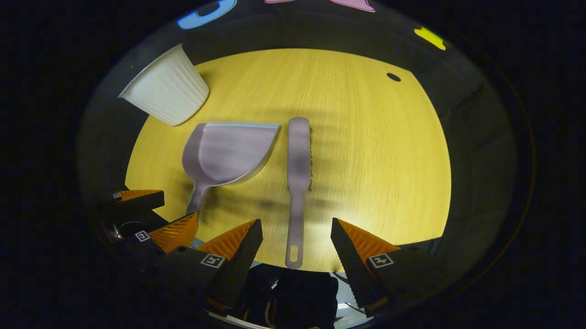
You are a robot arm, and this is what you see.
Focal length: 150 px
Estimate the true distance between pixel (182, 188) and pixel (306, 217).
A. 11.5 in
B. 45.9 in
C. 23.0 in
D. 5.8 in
A
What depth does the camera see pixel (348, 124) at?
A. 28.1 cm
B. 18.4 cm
A
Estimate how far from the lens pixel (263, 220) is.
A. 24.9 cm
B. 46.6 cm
A
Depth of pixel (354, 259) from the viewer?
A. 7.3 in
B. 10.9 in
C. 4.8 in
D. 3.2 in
D
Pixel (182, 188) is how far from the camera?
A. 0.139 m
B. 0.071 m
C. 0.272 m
C
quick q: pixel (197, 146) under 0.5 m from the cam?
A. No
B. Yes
B
